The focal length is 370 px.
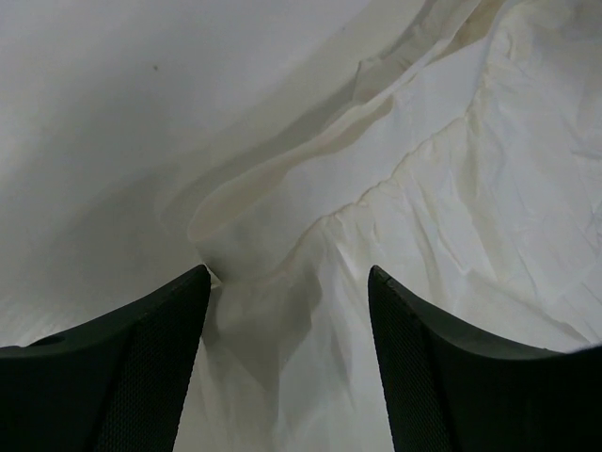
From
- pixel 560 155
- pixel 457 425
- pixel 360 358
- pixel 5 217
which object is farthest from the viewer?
pixel 560 155

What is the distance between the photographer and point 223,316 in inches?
7.22

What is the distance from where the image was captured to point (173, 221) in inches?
7.11

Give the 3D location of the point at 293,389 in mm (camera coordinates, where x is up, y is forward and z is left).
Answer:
(-86, 198, 4)

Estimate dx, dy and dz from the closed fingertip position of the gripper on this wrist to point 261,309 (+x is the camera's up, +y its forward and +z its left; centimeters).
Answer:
(-2.4, 3.9, 1.4)

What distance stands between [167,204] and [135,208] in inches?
0.57

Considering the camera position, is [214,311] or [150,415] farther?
[214,311]

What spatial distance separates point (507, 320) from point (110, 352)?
0.844 ft

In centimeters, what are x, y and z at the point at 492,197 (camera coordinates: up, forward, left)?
(2.0, 23.0, -12.0)

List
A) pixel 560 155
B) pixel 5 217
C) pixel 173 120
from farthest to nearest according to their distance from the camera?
pixel 560 155, pixel 173 120, pixel 5 217

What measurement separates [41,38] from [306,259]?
152mm

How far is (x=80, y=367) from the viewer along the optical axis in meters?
0.062

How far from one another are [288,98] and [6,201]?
0.140 m

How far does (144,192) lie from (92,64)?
6.0cm

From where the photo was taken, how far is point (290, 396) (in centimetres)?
19.7

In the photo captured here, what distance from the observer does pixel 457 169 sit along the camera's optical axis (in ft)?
0.725

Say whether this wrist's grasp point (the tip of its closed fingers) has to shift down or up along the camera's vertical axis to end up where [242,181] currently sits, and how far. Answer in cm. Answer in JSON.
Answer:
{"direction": "up", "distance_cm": 4.2}

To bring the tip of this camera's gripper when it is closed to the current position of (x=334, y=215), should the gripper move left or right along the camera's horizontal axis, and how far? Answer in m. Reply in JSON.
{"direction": "right", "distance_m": 0.024}

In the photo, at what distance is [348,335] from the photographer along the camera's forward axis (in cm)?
20.3

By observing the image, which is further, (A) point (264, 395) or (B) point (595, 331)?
(B) point (595, 331)

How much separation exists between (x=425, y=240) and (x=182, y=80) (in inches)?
6.18

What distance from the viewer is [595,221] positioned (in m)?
0.295

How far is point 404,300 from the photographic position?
4.13 inches

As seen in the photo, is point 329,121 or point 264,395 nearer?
point 264,395

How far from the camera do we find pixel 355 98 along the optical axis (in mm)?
222

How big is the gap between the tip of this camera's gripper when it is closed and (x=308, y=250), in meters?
0.046

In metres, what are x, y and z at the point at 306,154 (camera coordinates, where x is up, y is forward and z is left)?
(0.041, 0.204, -0.003)
